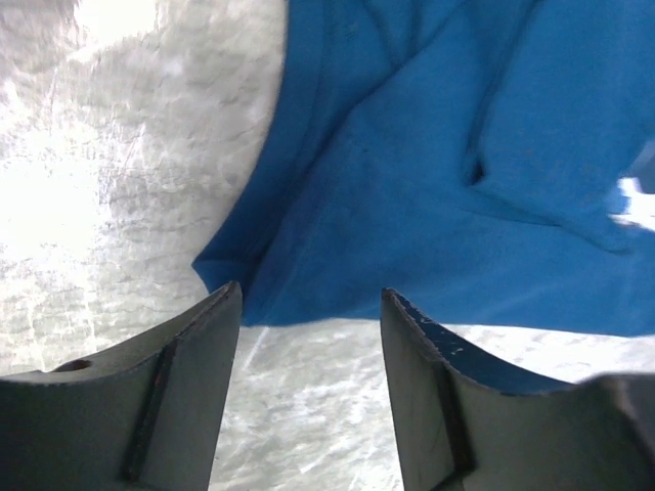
the surface at [133, 227] vs the surface at [654, 281] farther: The surface at [654, 281].
the surface at [262, 280] camera range: 19.4 cm.
measured distance the surface at [262, 280] to the surface at [133, 227]: 6.3 cm.
distance from the surface at [512, 105] to the surface at [547, 35]: 3.5 cm.
farther from viewpoint the surface at [512, 105] vs the surface at [261, 58]: The surface at [512, 105].
depth reading for the surface at [547, 35]: 19.5 cm.
the surface at [264, 222] depth: 19.6 cm.
